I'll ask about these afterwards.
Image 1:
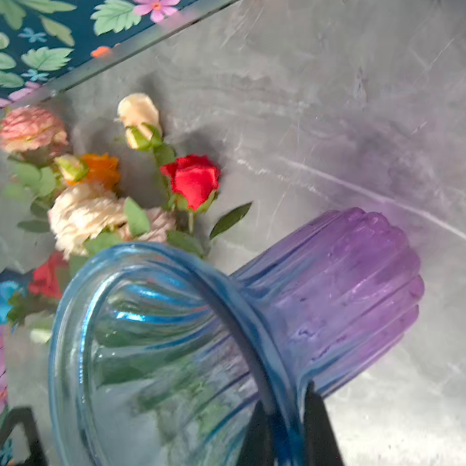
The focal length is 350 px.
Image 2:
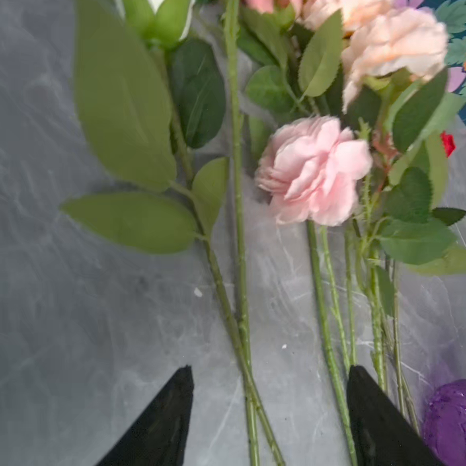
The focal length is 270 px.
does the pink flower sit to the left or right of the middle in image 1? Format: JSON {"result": "left"}
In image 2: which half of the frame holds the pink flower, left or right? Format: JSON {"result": "right"}
